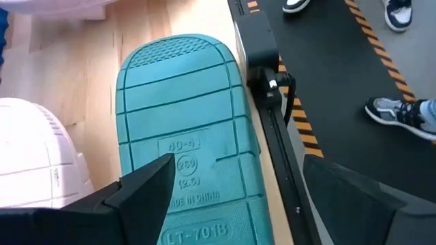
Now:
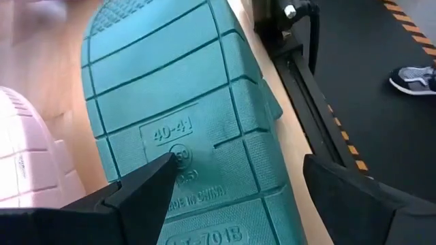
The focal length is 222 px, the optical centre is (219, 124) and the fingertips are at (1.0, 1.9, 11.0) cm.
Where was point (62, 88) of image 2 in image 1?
[76, 99]
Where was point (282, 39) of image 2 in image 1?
[266, 97]
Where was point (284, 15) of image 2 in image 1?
[269, 85]
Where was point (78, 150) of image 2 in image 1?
[89, 158]
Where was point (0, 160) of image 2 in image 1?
[39, 170]
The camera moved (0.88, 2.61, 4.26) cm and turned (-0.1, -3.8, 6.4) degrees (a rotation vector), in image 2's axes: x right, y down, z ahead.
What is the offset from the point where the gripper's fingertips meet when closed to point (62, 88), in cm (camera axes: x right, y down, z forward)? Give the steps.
Match in image 1: (76, 99)
Lens distortion: small
With the camera's turn undone = (76, 99) rotated by (0.1, 3.8, -6.4) degrees = (94, 114)
Shift in x = 94 − 62 = 32 px
Pixels from centre = 94 − 219 = -125 px
Depth = (focal length × move right − pixels from centre × move ahead) / shift = (222 × 0.88 − (-125) × 4.26) / 32 = (195.36 − (-532.5)) / 32 = 727.86 / 32 = 22.7 cm
Right of the camera ≈ -16.4 cm
Down from the camera ≈ -3.8 cm
From the fingertips = (right, down, depth) − fingertips = (-16.4, -3.8, 22.7) − (1.0, 1.9, 11.0) = (-17.4, -5.7, 11.7) cm
Between the fingers? no
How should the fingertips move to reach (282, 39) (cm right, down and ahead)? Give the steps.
Match in image 1: (266, 97)
Lens distortion: small
With the camera's turn undone = (266, 97) rotated by (0.1, 3.8, -6.4) degrees = (278, 90)
Shift in y = 90 − 39 = 51 px
Pixels from centre = 90 − 124 = -34 px
Depth = (focal length × move down − pixels from centre × move ahead) / shift = (222 × 2.61 − (-34) × 4.26) / 51 = (579.42 − (-144.84)) / 51 = 724.26 / 51 = 14.2 cm
Right of the camera = (x − centre x) × depth / focal length = (282 − 219) × 14.2 / 222 = 4.0 cm
Down from the camera = (y − centre y) × depth / focal length = (39 − 124) × 14.2 / 222 = -5.4 cm
From the fingertips = (right, down, depth) − fingertips = (4.0, -5.4, 14.2) − (1.0, 1.9, 11.0) = (3.0, -7.3, 3.2) cm
Between the fingers? no
